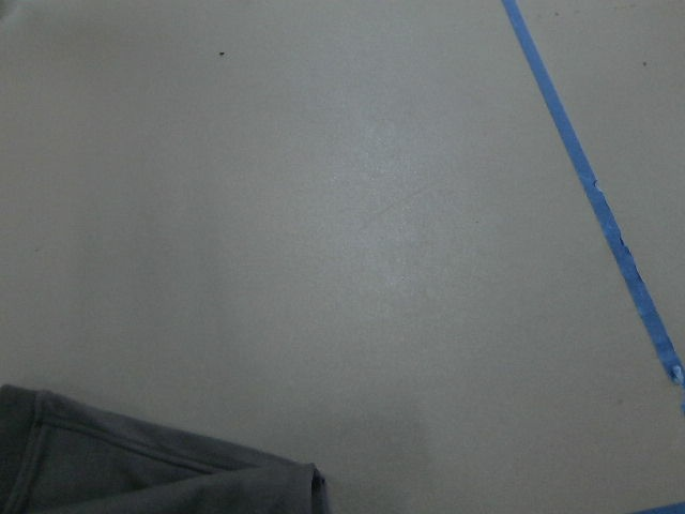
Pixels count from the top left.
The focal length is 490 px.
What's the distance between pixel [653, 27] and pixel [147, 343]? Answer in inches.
Close to 16.1 in.
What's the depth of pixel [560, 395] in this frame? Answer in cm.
About 24.7 cm from the camera.
